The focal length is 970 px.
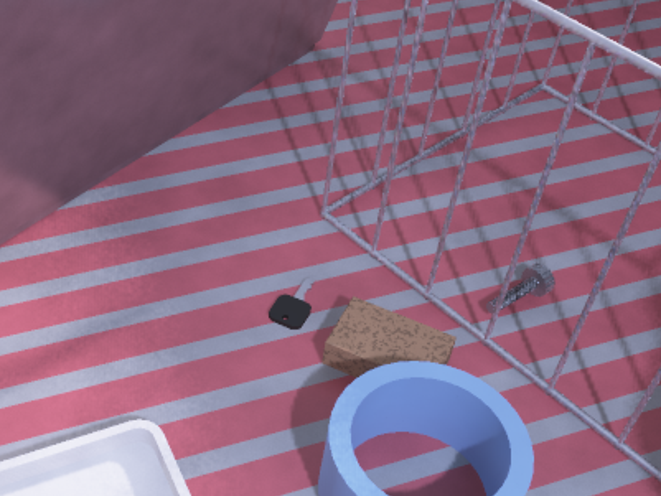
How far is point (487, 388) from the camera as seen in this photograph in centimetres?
49.4

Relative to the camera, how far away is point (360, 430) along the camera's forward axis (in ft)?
1.656

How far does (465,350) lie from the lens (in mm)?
573

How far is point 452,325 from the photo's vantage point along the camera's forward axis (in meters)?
0.586

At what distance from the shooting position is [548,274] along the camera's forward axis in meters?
0.600

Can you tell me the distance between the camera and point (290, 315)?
57.2 cm

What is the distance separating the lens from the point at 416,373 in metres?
0.495
